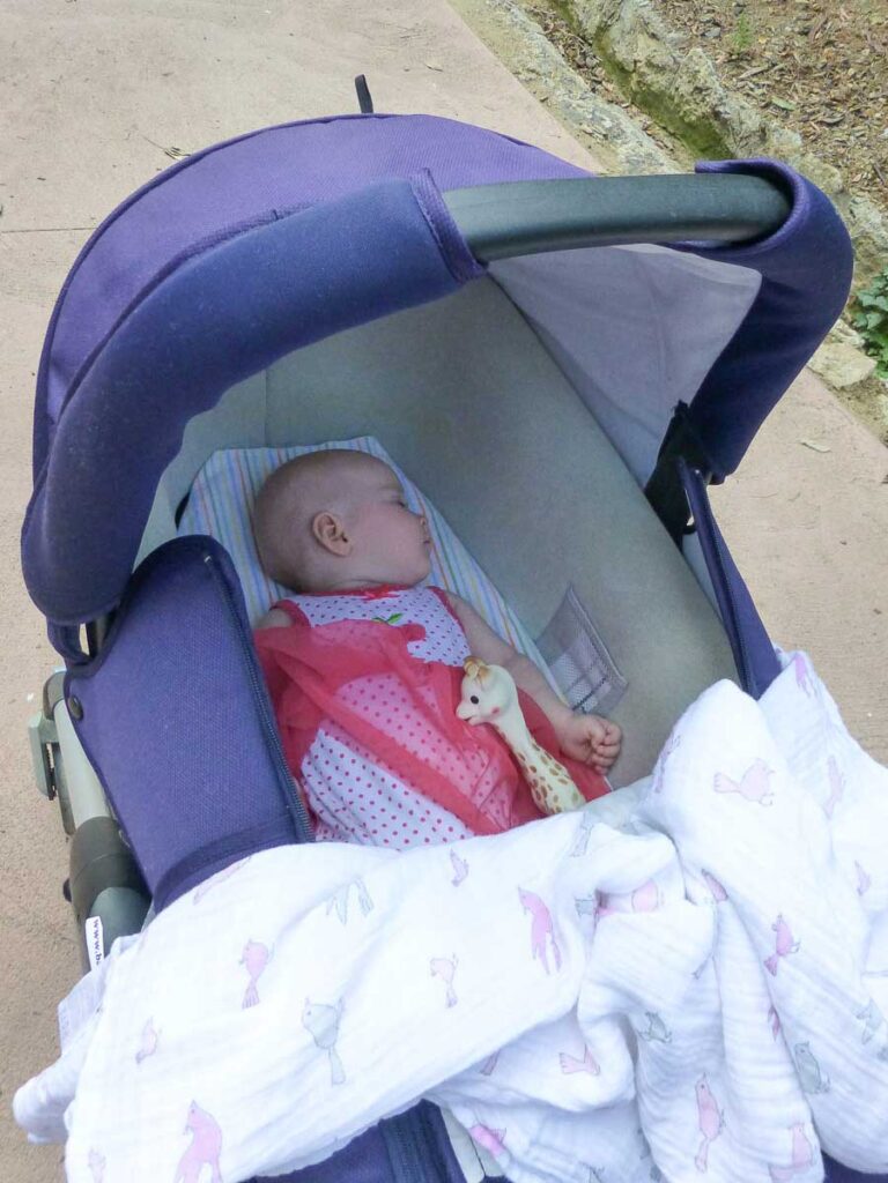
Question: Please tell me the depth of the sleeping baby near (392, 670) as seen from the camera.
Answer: 126.9 cm.

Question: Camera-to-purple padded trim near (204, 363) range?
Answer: 90.4 cm.

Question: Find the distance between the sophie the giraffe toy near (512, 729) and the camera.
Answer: 124.7 cm.

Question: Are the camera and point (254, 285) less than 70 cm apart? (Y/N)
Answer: N.

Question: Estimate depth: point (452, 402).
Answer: 141.5 cm.

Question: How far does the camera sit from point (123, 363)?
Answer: 91.8 cm.

